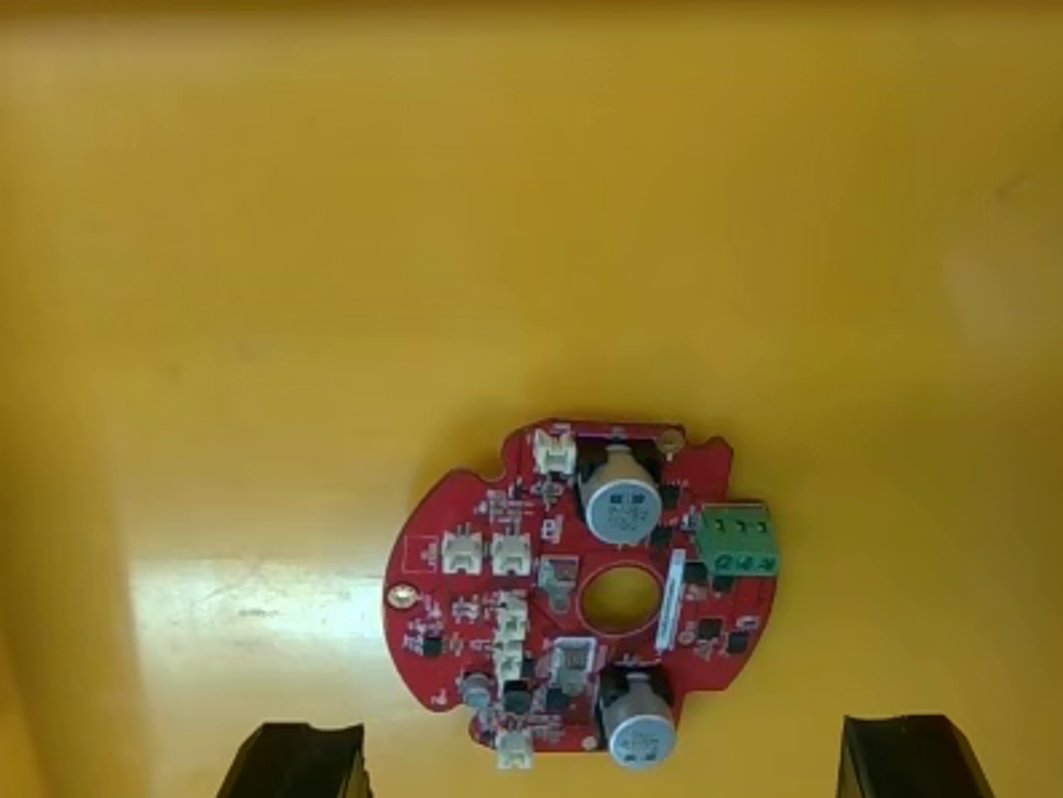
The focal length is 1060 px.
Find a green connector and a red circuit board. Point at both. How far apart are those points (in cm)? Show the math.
Green connector: pixel (737, 539), depth ≈ 23.5 cm
Red circuit board: pixel (456, 582), depth ≈ 23.1 cm
Difference in the image plane ≈ 6.3 cm
Depth difference = 23.5 − 23.1 = 0.4 cm
Distance = √(difference in the image plane² + depth difference²) = √(6.3² + 0.4²) = 6.3 cm
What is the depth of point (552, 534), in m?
0.23
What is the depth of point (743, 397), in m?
0.24
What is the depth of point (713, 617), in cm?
24.8
